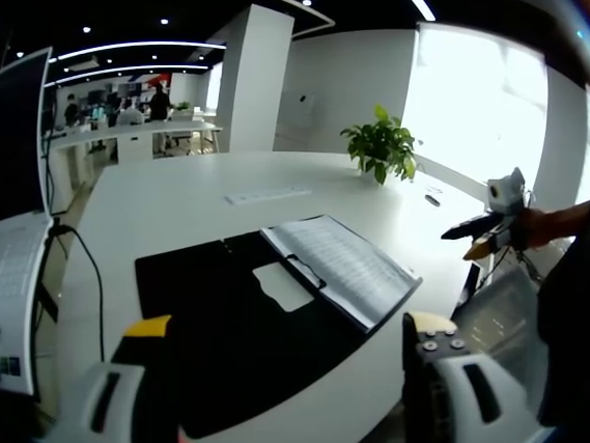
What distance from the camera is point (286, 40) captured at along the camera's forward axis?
232.9cm

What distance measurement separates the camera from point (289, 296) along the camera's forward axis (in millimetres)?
329

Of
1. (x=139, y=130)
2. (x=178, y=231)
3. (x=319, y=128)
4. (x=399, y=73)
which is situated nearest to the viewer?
(x=178, y=231)

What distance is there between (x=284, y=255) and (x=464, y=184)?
2375mm

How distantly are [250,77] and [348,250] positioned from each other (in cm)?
282.5

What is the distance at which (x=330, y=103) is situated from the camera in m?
2.951

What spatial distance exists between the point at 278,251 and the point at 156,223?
0.964 ft

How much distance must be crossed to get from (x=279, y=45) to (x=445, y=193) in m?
2.805

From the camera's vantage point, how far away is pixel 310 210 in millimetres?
624

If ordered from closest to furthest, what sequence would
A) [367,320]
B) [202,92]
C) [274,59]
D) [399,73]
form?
1. [367,320]
2. [399,73]
3. [274,59]
4. [202,92]

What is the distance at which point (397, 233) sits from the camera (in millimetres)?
579

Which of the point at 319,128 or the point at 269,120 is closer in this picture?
the point at 269,120

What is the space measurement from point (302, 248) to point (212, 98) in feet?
22.898

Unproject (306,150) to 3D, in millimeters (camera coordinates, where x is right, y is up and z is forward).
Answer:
(194, 1173, 3500)

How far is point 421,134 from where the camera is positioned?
6.967 ft

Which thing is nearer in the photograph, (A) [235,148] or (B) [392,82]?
(B) [392,82]

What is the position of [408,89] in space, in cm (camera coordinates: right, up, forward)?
(140.6, 160.7, 206.0)

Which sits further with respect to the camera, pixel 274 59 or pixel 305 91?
pixel 305 91

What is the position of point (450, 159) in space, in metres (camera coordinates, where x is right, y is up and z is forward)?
(1.756, 0.687, 1.925)

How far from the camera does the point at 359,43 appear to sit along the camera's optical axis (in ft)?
7.543

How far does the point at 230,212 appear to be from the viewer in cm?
53.9

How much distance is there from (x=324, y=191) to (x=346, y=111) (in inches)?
100.81

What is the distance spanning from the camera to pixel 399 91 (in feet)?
7.061
